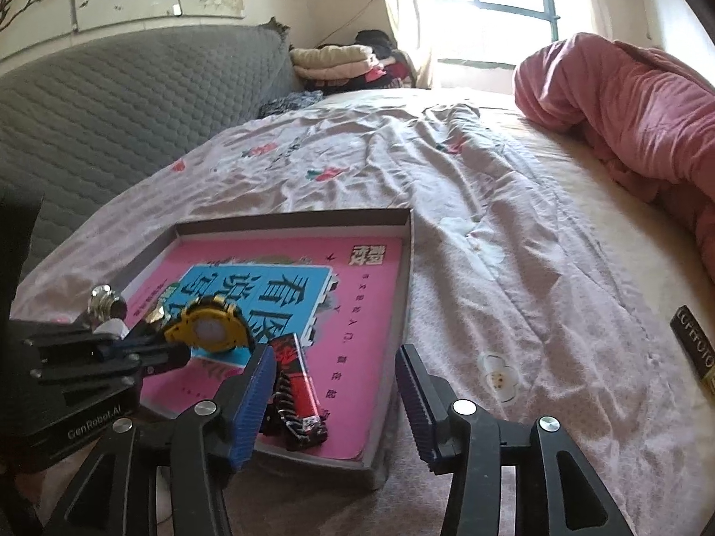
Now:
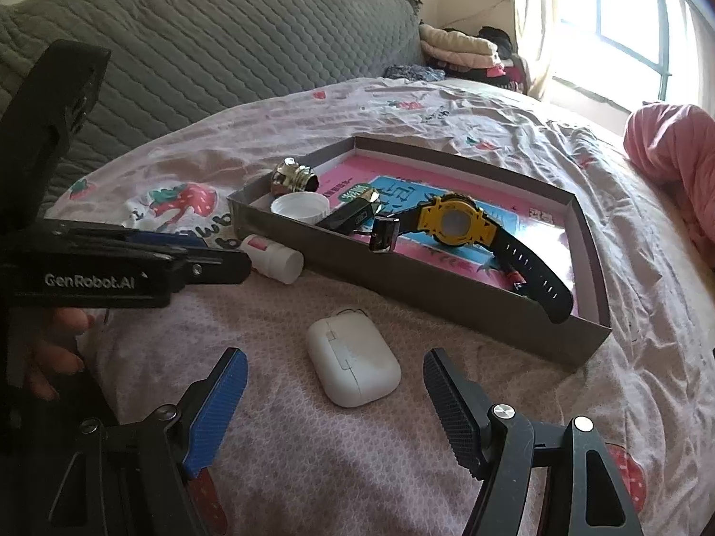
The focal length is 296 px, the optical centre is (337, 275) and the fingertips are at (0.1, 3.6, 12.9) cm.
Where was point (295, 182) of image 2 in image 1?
[102, 311]
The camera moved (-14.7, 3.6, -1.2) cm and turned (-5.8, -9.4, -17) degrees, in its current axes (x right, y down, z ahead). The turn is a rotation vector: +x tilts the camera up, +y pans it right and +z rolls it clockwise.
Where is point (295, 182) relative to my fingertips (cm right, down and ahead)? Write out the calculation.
In image 1: (102, 311)
Lens distortion: too large to triangulate
Depth by eye ≈ 26.3 cm
Right of the camera ≈ -4.0 cm
Down from the camera ≈ -8.6 cm
From the fingertips = (right, down, depth) − fingertips = (-4.0, -8.6, 26.3) − (0.1, 3.6, 12.9) = (-4.1, -12.2, 13.4) cm
Between the fingers? no
